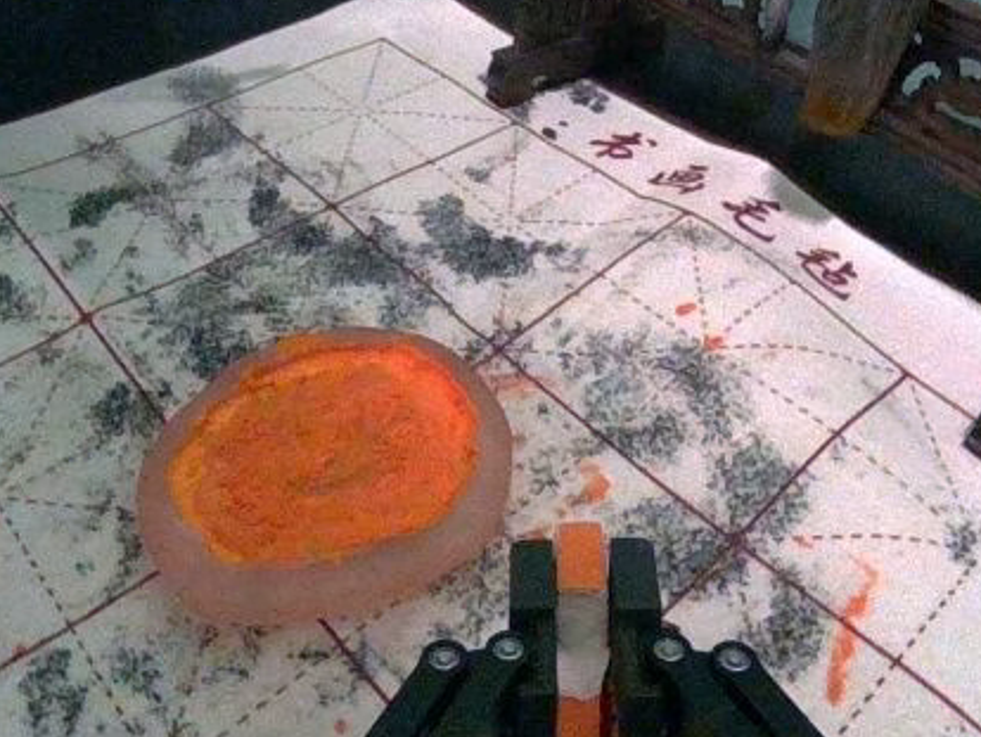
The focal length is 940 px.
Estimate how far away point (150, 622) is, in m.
0.240
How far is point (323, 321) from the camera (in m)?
0.322
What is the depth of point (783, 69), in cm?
35.3
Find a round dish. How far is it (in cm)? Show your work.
Pixel: (228, 588)
Endpoints: (138, 495), (510, 454)
Span in pixels = sqrt((510 - 138)**2 + (495 - 454)**2) = 374 px
Actual span ~ 10.2 cm
Depth = focal length * actual span / span in pixels = 940 * 10.2 / 374 = 25.6 cm
